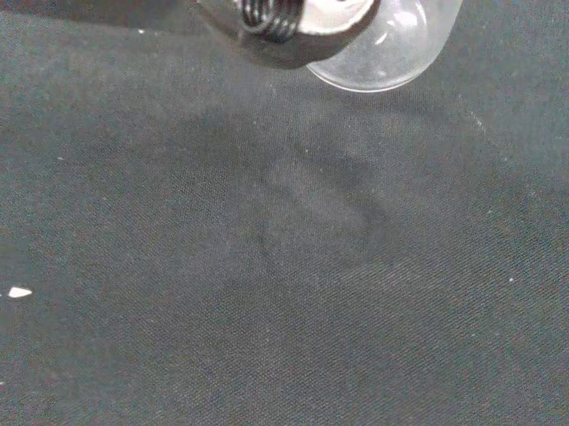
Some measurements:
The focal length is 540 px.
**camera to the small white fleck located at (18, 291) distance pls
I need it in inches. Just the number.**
6.4

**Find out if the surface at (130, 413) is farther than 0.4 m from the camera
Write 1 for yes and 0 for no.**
0

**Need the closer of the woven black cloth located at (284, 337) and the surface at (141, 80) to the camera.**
woven black cloth located at (284, 337)

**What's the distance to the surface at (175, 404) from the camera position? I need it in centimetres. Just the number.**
15.3

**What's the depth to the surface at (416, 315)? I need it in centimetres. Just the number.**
16.6

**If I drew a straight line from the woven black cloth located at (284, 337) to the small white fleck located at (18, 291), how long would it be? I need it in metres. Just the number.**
0.081

